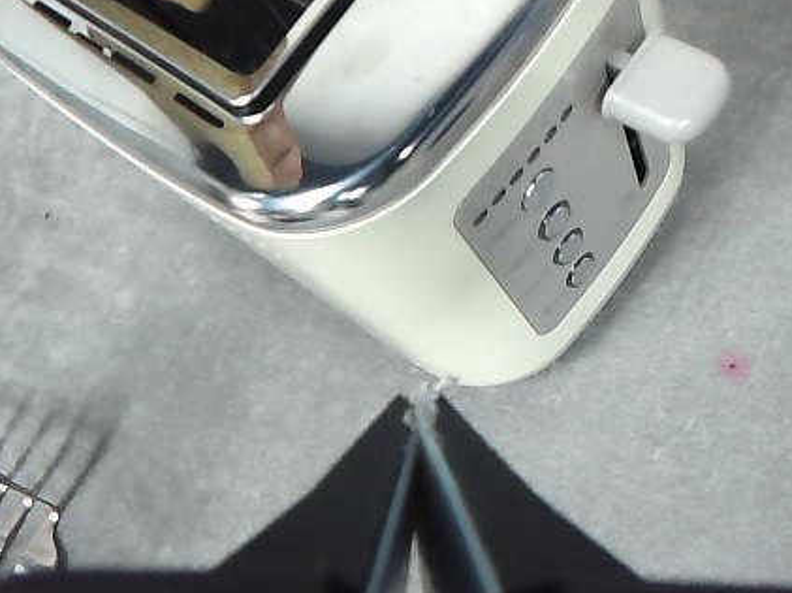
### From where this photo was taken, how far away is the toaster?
203 millimeters.

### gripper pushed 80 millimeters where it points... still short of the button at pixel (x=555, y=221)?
Yes.

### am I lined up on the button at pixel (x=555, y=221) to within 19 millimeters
No.

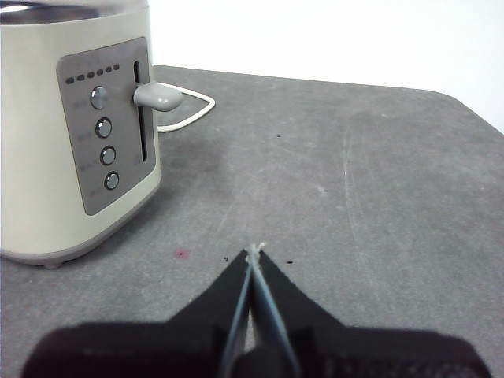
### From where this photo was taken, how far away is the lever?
251 millimeters.

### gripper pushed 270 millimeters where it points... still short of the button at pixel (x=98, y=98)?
No.

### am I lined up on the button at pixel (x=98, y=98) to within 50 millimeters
No.

